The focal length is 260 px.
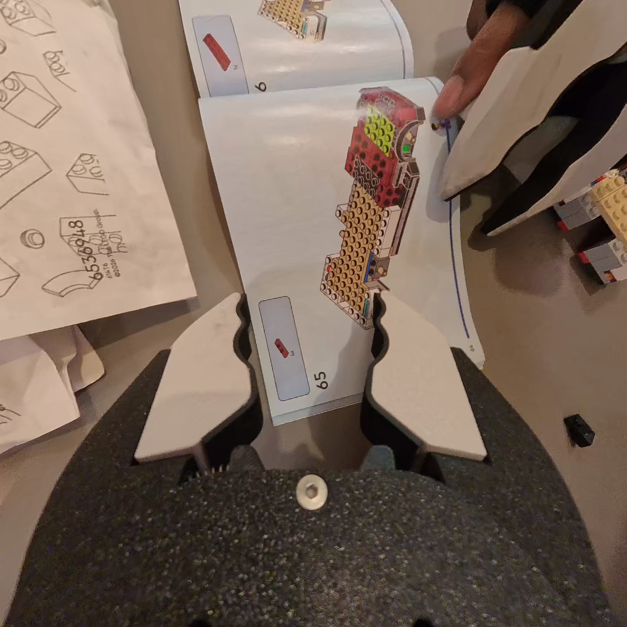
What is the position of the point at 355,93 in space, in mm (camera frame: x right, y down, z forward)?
(21, -111, 133)

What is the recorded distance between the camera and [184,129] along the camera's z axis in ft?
0.502

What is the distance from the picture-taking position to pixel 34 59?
102 mm

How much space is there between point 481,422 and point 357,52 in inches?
7.63

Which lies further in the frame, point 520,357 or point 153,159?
point 520,357

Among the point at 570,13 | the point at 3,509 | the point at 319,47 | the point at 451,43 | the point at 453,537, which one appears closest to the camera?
the point at 453,537

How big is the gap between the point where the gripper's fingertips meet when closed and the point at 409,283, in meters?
0.057

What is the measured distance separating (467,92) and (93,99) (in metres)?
0.164

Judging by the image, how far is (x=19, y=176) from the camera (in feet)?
0.322

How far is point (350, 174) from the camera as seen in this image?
0.135 meters

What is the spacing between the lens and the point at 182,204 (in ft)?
0.483

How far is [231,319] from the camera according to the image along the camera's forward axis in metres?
0.103

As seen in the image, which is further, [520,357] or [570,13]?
[520,357]

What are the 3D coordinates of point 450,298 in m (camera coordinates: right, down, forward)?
(0.082, -0.009, 0.157)

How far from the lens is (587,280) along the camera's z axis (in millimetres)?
174

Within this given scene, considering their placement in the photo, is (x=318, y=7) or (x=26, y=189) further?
(x=318, y=7)

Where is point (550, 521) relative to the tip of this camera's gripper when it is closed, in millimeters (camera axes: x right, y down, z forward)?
(45, 49, -95)

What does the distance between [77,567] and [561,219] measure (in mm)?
257

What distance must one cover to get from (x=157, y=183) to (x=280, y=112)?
0.068 meters

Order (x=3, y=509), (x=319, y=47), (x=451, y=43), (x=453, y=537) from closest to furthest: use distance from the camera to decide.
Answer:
(x=453, y=537) < (x=3, y=509) < (x=319, y=47) < (x=451, y=43)

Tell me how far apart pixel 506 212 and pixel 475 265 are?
0.106ft

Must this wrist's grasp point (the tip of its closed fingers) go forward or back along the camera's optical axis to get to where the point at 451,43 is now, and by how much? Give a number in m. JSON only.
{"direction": "forward", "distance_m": 0.042}

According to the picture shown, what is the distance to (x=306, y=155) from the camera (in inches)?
5.16

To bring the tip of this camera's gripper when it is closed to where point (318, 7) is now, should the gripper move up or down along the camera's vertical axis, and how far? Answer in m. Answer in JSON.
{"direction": "up", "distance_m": 0.167}

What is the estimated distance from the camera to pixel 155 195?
118 mm

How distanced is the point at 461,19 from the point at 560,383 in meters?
0.260

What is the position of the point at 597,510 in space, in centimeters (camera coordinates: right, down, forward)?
(16.6, 11.5, 15.4)
